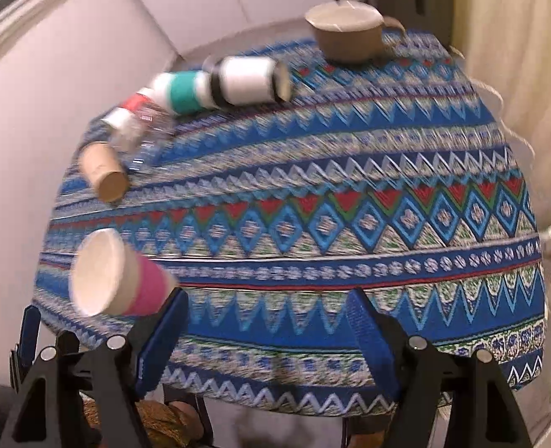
What's the distance from my viewpoint to the spot at pixel (403, 265), in meters?

0.190 m from the camera.

the depth at the spot at pixel (162, 40), in meters?

Approximately 1.156 m.

What is the depth value of the spot at pixel (66, 305), in meters?

0.293 m or so.

How far is the spot at pixel (368, 125) from me, looking through this camera, in meters?

It's roughly 0.251 m from the lens.

Is the spot at pixel (259, 32) nearer to the camera than the spot at pixel (160, 357), or the other way round?

That's the spot at pixel (160, 357).

Tell me how far into the scene the spot at pixel (267, 22) sits, measured from the camera. (in meters)

Close to 1.130 m.

Between the spot at pixel (66, 305) and the spot at pixel (403, 265), how far is it, in meters?

I'd say 0.461 m.

